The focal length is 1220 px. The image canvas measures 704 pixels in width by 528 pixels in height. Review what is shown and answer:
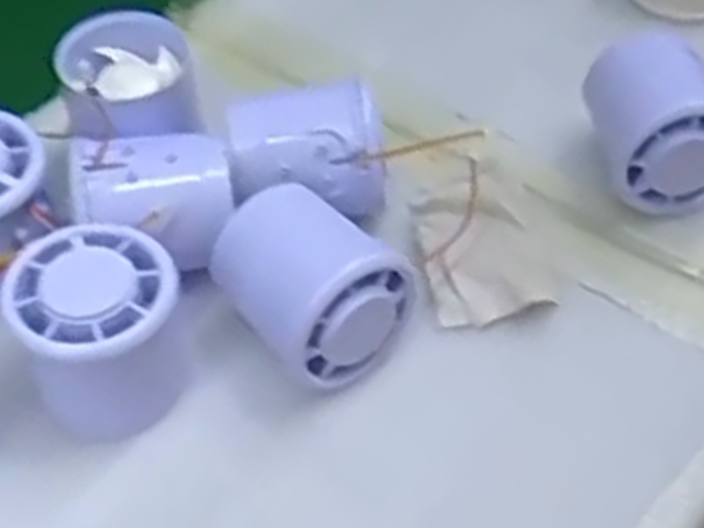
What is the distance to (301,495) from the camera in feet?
1.442

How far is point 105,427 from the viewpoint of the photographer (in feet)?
1.434

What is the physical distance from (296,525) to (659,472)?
5.14 inches

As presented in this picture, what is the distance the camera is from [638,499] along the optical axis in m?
0.420

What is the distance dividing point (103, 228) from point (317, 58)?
0.604 feet

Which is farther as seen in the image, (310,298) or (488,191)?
(488,191)

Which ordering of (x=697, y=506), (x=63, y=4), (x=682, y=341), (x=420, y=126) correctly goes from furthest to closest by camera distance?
(x=63, y=4), (x=420, y=126), (x=682, y=341), (x=697, y=506)

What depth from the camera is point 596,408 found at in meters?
0.444

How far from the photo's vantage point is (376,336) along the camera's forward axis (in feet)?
1.426

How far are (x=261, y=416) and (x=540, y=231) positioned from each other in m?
0.135

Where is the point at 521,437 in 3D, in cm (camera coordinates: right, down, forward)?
(6.2, 6.3, 44.0)

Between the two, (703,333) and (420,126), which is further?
(420,126)

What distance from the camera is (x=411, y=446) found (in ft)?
1.445

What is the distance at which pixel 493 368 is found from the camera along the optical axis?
1.486ft

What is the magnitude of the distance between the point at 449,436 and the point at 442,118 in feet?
0.532

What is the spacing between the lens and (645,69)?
50.4 cm

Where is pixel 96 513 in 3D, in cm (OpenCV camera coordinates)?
(-8.9, 8.7, 43.1)

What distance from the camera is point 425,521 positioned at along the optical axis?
43.4cm

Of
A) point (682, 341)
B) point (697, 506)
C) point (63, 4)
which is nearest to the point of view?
point (697, 506)

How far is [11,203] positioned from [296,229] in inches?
3.92

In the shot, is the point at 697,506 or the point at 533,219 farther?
the point at 533,219

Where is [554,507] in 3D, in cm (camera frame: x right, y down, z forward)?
(7.1, 8.6, 42.5)

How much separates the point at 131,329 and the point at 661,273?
0.694 ft
